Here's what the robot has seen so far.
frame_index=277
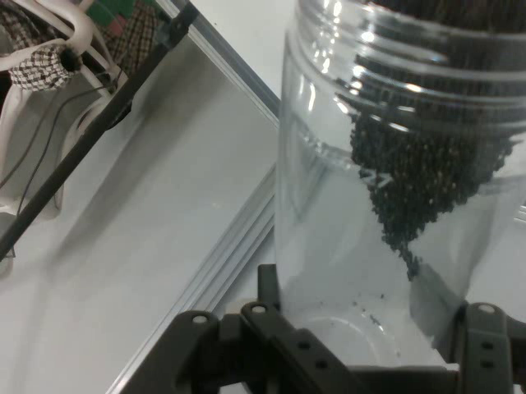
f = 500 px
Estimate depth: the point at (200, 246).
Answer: About 1.3 meters.
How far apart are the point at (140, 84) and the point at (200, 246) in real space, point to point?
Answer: roughly 0.6 meters
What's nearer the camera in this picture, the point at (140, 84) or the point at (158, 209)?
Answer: The point at (140, 84) is in front.
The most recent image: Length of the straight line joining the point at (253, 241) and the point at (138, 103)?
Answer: Approximately 1.3 meters.
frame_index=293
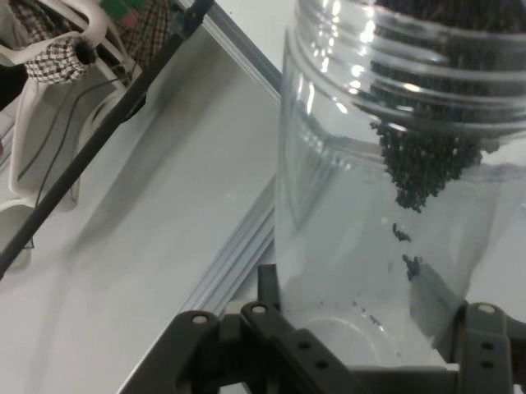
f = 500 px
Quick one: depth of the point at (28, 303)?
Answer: About 1.7 meters.
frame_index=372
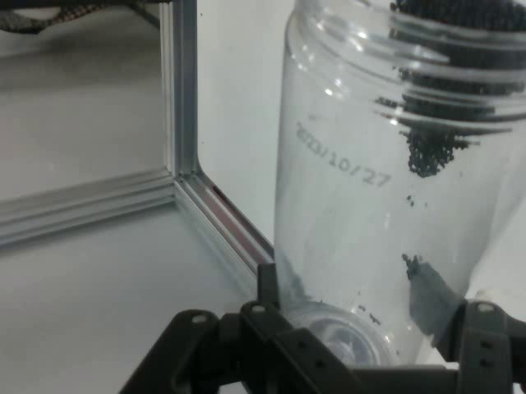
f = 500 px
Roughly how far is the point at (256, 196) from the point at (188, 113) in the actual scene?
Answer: About 0.4 meters, straight-line.
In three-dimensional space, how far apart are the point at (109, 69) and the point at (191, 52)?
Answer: That's roughly 0.9 meters.
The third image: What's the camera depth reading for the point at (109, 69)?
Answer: Roughly 1.8 meters from the viewpoint.
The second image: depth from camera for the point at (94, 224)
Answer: About 1.8 meters.
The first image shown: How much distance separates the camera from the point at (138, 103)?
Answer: That's 2.1 meters.
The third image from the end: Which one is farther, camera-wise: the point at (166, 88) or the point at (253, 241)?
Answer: The point at (166, 88) lies farther out.
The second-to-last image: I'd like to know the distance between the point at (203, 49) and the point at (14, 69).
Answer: It's about 0.8 meters.
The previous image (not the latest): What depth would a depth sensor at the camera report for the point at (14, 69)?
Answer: The depth is 1.5 meters.
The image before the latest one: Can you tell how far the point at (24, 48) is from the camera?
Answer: 1.4 meters.
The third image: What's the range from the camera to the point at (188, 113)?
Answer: Roughly 1.0 meters.
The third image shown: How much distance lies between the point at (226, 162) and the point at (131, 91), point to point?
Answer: Roughly 1.0 meters in a straight line.
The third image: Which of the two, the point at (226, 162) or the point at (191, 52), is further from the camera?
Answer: That's the point at (191, 52).
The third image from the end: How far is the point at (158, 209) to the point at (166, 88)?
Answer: Estimated: 0.7 meters.
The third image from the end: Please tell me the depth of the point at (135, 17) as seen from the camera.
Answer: About 2.0 meters from the camera.
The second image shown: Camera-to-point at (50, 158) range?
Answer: Roughly 1.6 meters from the viewpoint.
